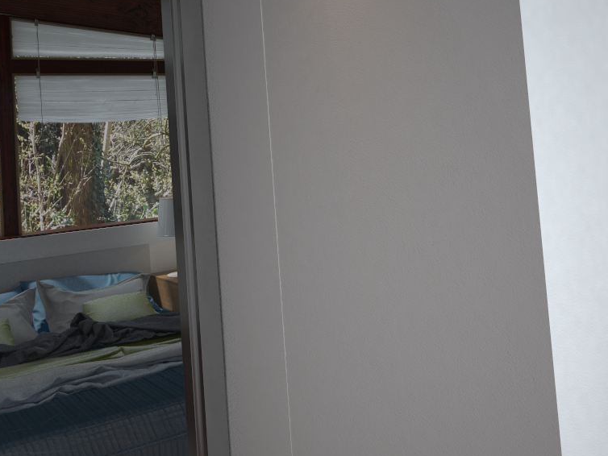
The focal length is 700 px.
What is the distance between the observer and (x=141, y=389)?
3517mm

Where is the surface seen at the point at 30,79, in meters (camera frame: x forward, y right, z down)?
(5.09, -2.04, -1.10)

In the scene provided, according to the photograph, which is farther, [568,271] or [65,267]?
[65,267]

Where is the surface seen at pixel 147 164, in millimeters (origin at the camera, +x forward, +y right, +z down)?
(5682, -1267, -511)

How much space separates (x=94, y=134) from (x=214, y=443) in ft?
14.4

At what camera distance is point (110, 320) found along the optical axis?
4582 millimetres

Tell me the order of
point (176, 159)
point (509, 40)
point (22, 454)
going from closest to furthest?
point (509, 40) < point (176, 159) < point (22, 454)

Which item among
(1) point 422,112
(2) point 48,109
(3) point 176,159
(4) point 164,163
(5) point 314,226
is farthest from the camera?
(4) point 164,163

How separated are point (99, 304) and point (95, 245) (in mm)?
836

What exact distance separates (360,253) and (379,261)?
0.14 ft

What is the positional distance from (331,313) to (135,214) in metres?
4.74

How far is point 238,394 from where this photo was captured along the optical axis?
55.9 inches

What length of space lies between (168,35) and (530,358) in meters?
0.94

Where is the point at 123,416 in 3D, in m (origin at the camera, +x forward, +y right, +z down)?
(3.20, -0.78, 0.80)

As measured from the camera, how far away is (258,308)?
1317 mm

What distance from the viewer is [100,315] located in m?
4.58

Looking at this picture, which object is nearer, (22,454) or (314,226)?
(314,226)

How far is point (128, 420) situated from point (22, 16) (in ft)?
11.0

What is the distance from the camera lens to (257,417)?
4.47 feet

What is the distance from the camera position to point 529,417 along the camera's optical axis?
2.73 ft

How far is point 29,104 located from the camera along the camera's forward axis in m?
5.09

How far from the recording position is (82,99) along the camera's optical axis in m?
5.31

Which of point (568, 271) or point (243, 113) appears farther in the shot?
point (243, 113)
